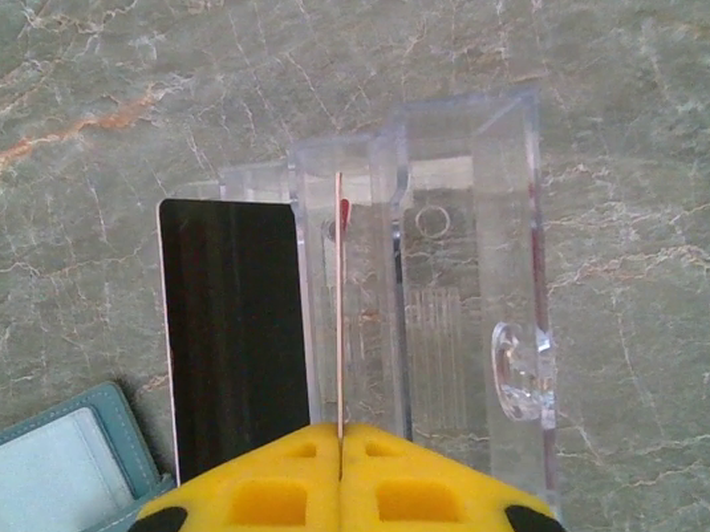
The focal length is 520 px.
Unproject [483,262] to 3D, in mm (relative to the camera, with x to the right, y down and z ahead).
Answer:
(45, -1, 182)

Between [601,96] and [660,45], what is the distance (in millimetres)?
24

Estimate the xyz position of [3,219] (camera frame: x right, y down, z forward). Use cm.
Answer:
(-14.3, -1.9, 20.5)

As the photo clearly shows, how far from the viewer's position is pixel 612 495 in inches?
7.08

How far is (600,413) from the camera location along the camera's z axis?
179mm

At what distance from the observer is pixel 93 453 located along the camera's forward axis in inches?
7.70

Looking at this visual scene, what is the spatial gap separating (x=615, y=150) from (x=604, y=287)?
0.151 ft

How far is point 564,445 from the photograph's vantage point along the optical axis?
18.1cm

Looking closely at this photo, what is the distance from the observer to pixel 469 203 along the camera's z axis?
0.594 ft

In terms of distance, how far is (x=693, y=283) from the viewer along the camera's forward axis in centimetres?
17.3

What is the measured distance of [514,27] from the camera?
17.6 centimetres

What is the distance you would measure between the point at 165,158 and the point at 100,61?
0.047 m

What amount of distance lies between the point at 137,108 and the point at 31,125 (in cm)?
4.6

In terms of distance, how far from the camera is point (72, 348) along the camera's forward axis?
204 millimetres

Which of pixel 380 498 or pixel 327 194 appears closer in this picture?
pixel 380 498

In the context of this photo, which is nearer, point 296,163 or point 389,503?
point 389,503

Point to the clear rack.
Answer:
(470,204)

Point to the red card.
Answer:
[339, 296]

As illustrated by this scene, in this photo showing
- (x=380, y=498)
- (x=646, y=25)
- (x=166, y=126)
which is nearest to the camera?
(x=380, y=498)
